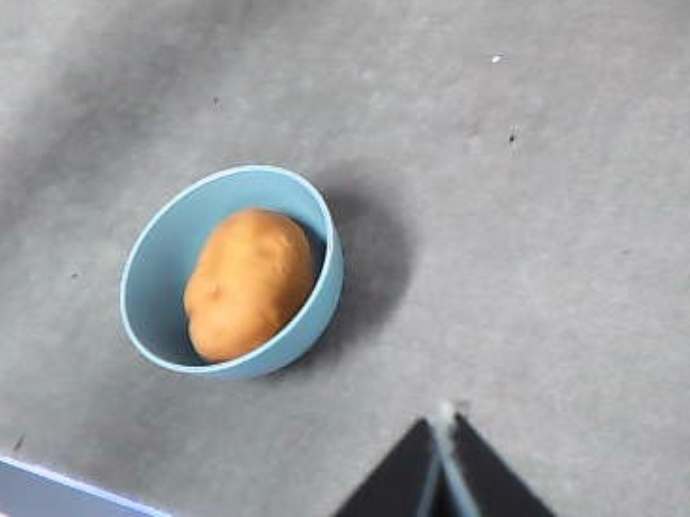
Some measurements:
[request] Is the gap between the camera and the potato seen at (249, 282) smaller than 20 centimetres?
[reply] no
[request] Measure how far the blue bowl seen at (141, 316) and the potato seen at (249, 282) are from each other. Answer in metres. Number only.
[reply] 0.066
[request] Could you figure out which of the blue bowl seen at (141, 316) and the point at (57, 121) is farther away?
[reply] point at (57, 121)
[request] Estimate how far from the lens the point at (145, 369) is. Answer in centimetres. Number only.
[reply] 50.4
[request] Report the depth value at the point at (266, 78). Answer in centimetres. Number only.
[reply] 58.1
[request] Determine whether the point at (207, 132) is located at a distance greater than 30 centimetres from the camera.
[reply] yes
